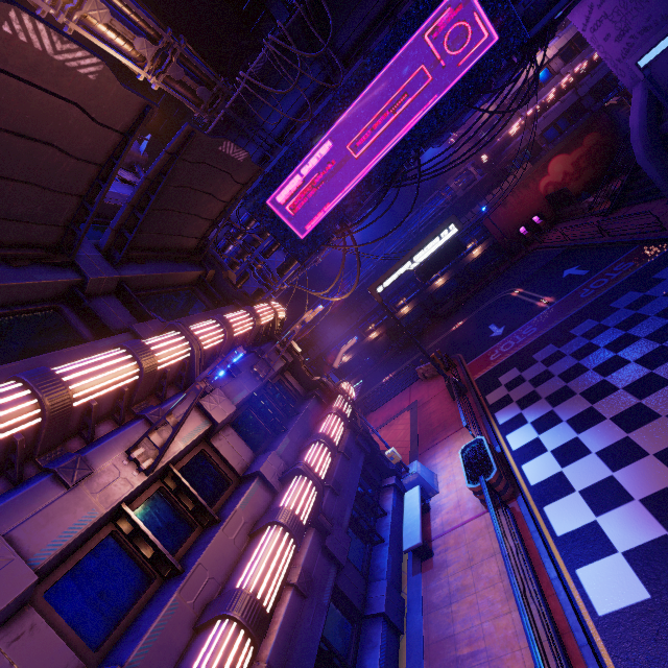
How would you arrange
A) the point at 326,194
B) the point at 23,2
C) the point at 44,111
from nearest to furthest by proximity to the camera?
the point at 44,111, the point at 326,194, the point at 23,2

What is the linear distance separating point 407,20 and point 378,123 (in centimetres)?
382

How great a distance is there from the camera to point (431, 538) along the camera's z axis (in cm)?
1032

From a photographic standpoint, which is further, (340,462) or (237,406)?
(340,462)

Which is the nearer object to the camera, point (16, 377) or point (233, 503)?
point (16, 377)

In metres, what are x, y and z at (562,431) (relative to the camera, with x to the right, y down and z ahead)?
(7.08, 3.03, 10.38)

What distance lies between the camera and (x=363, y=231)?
58.4 meters

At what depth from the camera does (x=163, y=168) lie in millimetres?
8258

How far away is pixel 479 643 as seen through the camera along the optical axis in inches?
272

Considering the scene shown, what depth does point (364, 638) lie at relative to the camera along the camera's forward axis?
8.02 meters

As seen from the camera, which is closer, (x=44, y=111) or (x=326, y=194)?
(x=44, y=111)

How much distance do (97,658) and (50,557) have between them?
158cm

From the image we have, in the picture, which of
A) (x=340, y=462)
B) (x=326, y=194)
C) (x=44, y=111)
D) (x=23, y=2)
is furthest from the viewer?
(x=23, y=2)

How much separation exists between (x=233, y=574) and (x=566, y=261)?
86.2 feet

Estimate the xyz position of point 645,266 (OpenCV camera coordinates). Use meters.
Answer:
(13.93, -3.01, 14.93)

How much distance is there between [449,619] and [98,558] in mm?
7547

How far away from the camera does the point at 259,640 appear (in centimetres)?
501

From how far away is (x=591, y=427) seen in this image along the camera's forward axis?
9.70 metres

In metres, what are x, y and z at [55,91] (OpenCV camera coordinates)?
(-4.42, -3.85, 5.30)

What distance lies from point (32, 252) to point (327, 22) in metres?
12.9

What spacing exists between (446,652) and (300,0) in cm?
8385

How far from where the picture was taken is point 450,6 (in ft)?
45.3

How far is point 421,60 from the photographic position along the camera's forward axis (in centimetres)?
1459
